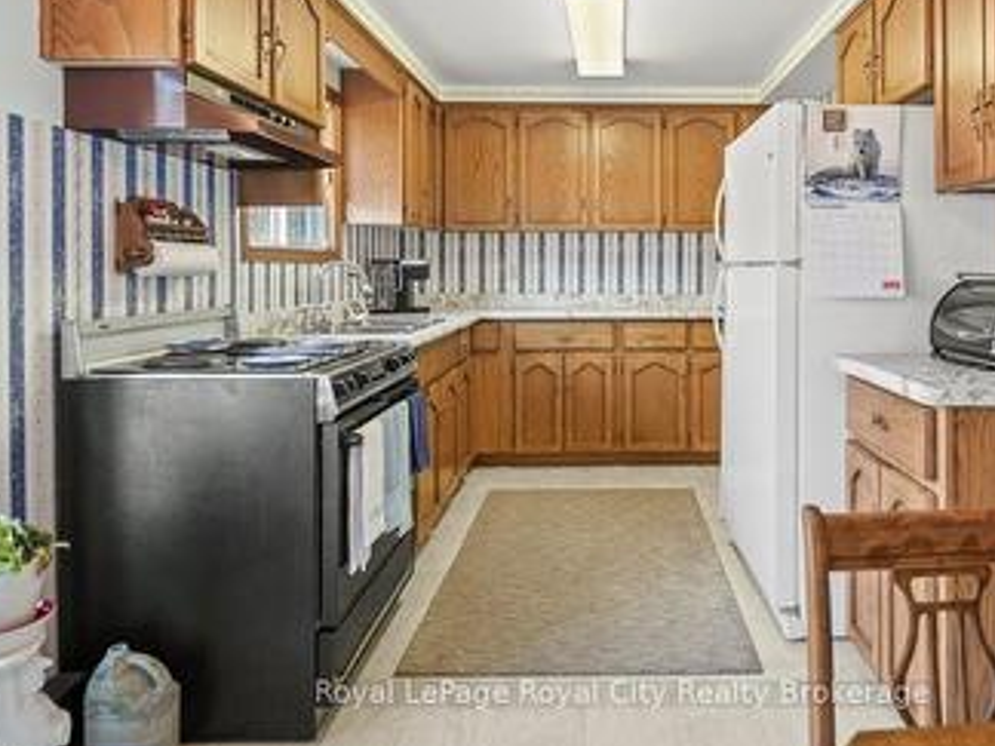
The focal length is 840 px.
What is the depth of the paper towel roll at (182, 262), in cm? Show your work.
Edges: (135, 267), (221, 269)
Actual span ≈ 26.0 cm
Apparent span = √((221 − 135)² + (269 − 267)²) = 86 px
Distance from the camera = focal length × actual span ÷ apparent span = 840 × 26.0 ÷ 86 = 254.0 cm
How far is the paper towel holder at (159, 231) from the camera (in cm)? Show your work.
Edges: (114, 244), (215, 244)
Actual span ≈ 28.4 cm
Apparent span = 215 − 114 = 101 px
Distance from the camera = focal length × actual span ÷ apparent span = 840 × 28.4 ÷ 101 = 236.2 cm
